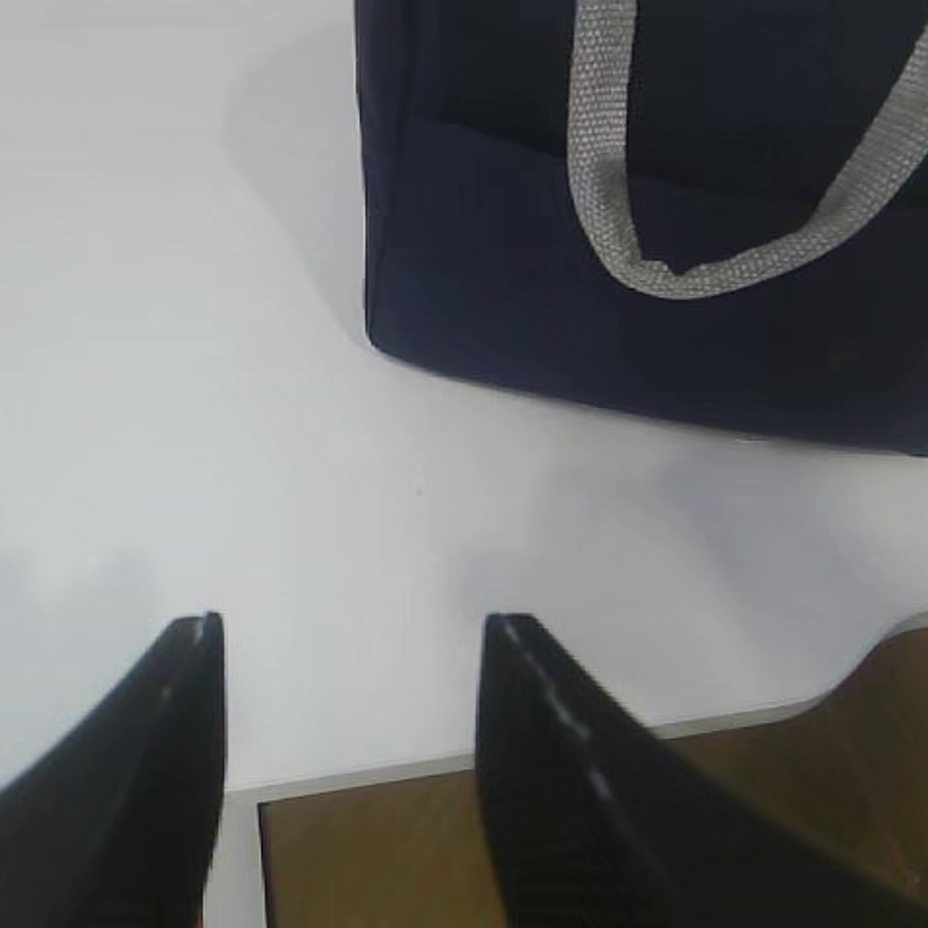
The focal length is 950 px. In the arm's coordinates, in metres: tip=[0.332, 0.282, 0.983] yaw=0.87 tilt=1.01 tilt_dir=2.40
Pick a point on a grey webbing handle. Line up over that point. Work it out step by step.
Grey webbing handle: pixel (718, 277)
Spot straight below the gripper: (311, 900)
Gap right in the image ~ 0.088 m
Gap up in the image ~ 0.122 m
Image right, in the arm's axes = (cos(yaw), sin(yaw)) = (cos(0.87), sin(0.87)) = (0.645, 0.764)
Image up, in the arm's axes = (-sin(yaw), cos(yaw)) = (-0.764, 0.645)
Move = gap right * image right + gap up * image up = 0.088 * (0.645, 0.764) + 0.122 * (-0.764, 0.645) = (-0.036, 0.146) m
Goal = tip + move = (0.332, 0.282) + (-0.036, 0.146) = (0.296, 0.428) m
Distance to move = sqrt((-0.036)**2 + 0.146**2) = 0.150 m
Lined up to begin with (within 0.02 m)? 0.150 >= 0.02, so no
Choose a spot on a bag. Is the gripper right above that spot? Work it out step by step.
Bag: pixel (683, 215)
Spot straight below the gripper: (311, 900)
Gap right in the image ~ 0.080 m
Gap up in the image ~ 0.133 m
Image right, in the arm's axes = (cos(yaw), sin(yaw)) = (cos(0.87), sin(0.87)) = (0.645, 0.764)
Image up, in the arm's axes = (-sin(yaw), cos(yaw)) = (-0.764, 0.645)
Move = gap right * image right + gap up * image up = 0.080 * (0.645, 0.764) + 0.133 * (-0.764, 0.645) = (-0.050, 0.147) m
Goal = tip + move = (0.332, 0.282) + (-0.050, 0.147) = (0.282, 0.429) m
Distance to move = sqrt((-0.050)**2 + 0.147**2) = 0.155 m
Lined up (within 0.02 m)? 0.155 >= 0.02, so no
